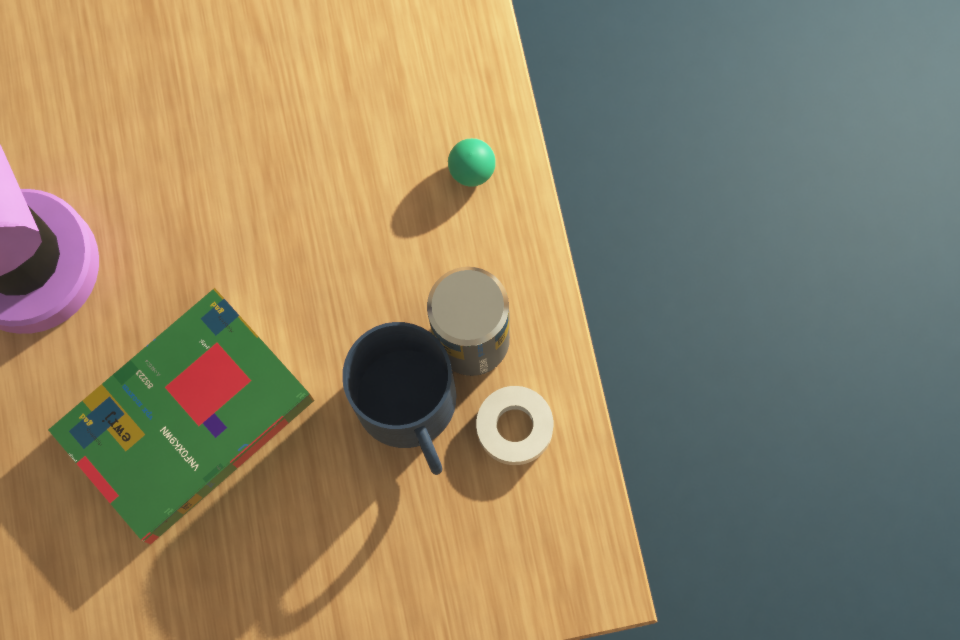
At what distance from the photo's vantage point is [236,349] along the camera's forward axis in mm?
1284

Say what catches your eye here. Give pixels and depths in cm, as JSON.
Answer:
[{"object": "mug", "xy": [401, 387], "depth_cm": 130.1}]

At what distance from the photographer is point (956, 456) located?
2.043m

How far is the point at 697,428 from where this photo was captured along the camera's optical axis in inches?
81.12

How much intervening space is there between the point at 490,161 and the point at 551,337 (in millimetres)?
164

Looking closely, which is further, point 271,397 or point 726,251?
point 726,251

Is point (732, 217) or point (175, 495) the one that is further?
point (732, 217)

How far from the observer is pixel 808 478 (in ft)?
6.693

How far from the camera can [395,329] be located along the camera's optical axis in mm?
1235

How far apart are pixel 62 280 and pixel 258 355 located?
18.6cm

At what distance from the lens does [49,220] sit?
1314 mm

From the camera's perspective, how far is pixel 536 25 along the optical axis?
87.18 inches

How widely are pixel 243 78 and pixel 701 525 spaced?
0.970m

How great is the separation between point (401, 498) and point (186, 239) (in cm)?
30.6

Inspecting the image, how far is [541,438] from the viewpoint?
1272mm

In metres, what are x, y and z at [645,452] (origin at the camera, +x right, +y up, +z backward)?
(0.228, -0.182, -2.054)

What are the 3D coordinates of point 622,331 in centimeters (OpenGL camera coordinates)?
(20.0, -1.6, -209.7)

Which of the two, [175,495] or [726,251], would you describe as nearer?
[175,495]
